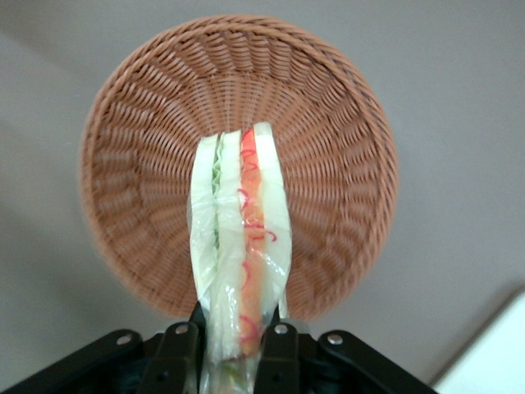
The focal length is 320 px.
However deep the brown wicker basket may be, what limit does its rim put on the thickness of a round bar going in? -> 268 millimeters
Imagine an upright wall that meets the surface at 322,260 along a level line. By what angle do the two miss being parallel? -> 34 deg
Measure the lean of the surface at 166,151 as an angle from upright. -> 85 deg
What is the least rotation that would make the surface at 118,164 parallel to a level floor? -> 57 deg
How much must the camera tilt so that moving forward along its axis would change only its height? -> 9 deg
